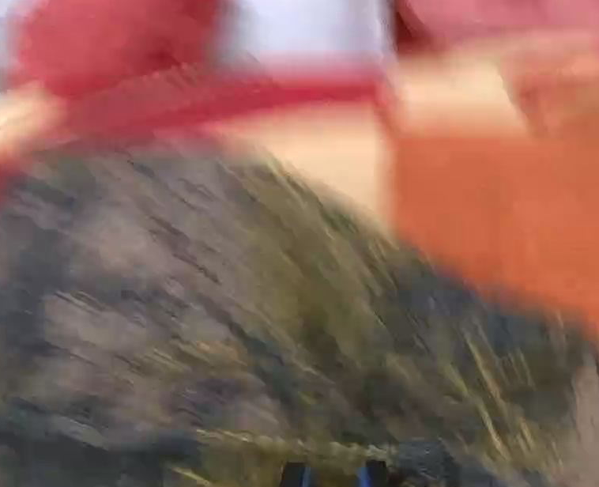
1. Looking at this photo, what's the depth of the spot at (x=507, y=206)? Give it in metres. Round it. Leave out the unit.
0.17
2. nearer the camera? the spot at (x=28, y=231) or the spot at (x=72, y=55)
spot at (x=28, y=231)
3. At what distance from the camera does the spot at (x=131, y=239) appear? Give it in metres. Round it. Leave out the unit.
0.16
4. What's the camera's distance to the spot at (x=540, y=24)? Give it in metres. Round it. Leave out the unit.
0.54
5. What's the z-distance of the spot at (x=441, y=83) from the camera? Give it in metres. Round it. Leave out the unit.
0.29
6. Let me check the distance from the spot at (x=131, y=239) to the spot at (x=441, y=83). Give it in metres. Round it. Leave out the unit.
0.22
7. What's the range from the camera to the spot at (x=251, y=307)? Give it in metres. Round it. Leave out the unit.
0.14
